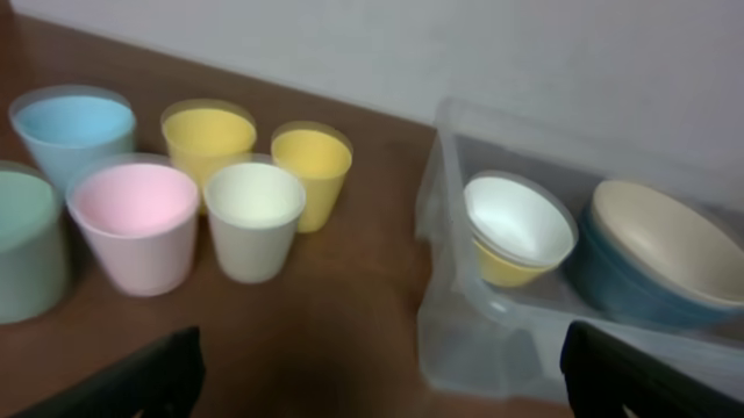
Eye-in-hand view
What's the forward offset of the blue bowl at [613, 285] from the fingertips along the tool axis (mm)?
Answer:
222 mm
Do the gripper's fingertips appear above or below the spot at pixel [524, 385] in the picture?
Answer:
Above
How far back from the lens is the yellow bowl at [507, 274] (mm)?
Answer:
369 mm
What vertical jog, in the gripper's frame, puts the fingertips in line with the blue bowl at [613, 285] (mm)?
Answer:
Down 151 mm
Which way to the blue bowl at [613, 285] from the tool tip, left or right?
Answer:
Right
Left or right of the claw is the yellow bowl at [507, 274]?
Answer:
Right
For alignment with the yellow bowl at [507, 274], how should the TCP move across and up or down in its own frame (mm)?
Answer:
Right 130 mm, down 147 mm
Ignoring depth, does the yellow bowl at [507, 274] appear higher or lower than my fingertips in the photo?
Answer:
Higher
